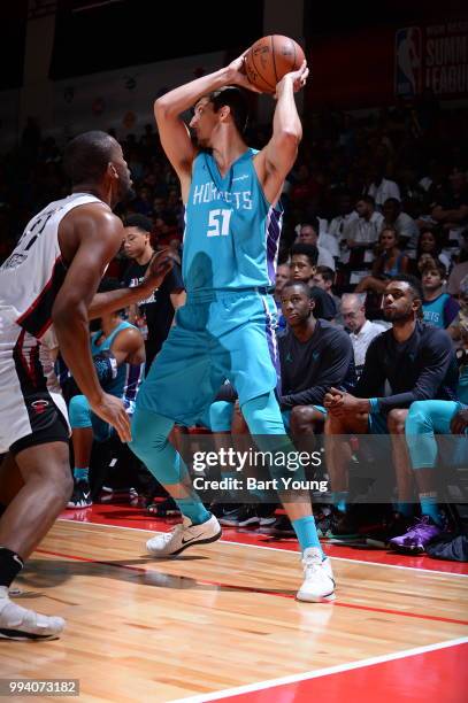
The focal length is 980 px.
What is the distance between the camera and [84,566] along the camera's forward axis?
4453 millimetres

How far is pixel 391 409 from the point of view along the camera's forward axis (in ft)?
17.7

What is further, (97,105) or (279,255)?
(97,105)

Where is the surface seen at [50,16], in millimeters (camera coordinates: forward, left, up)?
(17484, 3291, 5995)

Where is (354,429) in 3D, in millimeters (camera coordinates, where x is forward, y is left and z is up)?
(5527, -683, -439)

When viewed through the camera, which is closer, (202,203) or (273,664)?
(273,664)

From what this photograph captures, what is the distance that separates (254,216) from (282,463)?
3.48 ft

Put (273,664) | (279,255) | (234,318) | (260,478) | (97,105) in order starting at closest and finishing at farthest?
(273,664)
(234,318)
(260,478)
(279,255)
(97,105)

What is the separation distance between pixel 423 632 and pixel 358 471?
7.74 ft

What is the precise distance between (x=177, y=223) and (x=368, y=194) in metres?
2.49

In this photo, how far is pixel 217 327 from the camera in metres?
4.15

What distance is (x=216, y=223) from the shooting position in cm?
422

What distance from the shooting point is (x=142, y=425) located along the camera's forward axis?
4.33 metres

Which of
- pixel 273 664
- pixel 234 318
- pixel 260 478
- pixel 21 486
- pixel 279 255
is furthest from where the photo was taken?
pixel 279 255

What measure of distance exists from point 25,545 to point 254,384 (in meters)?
1.32

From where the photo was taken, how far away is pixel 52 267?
3.21 metres

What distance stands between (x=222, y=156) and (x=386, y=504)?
228cm

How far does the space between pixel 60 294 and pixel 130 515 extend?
12.0 ft

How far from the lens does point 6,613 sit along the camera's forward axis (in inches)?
116

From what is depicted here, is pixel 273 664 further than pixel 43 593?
No

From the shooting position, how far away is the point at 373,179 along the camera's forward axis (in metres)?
10.9

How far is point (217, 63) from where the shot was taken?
15070mm

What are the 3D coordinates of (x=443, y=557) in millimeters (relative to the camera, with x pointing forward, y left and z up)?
(4824, -1033, -1019)
